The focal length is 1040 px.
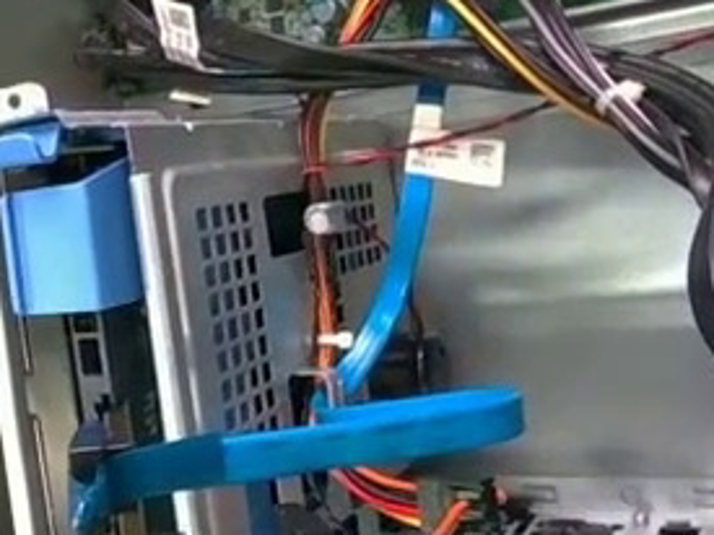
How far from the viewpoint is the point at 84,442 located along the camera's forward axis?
209 mm

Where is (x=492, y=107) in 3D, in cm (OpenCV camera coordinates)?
(3.5, -4.3, 28.0)

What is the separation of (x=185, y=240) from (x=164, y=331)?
0.071 ft

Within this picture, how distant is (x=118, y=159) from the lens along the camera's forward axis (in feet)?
0.71

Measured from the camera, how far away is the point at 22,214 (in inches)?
8.22

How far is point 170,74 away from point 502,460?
0.16 metres

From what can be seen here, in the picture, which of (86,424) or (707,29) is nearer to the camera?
(86,424)

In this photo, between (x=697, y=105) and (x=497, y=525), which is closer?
(x=497, y=525)

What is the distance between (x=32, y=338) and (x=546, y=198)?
0.17m

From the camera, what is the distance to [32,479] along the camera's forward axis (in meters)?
0.22

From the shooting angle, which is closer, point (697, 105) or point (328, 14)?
point (697, 105)

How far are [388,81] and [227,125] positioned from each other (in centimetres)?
4.7

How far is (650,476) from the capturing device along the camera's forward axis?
32.7 cm

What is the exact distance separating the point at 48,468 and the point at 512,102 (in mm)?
149

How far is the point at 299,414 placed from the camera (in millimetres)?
265

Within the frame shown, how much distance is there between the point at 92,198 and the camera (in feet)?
0.67

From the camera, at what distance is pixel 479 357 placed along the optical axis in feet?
1.12

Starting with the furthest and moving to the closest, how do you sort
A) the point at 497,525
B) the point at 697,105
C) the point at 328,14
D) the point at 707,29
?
1. the point at 328,14
2. the point at 707,29
3. the point at 697,105
4. the point at 497,525

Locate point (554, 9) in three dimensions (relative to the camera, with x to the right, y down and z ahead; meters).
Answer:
(0.047, -0.062, 0.251)

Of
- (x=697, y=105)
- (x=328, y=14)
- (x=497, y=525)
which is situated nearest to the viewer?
(x=497, y=525)

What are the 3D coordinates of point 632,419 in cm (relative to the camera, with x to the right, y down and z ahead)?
(8.1, 4.5, 32.6)

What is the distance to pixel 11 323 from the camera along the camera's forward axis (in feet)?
0.72

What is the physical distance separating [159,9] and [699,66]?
5.91 inches
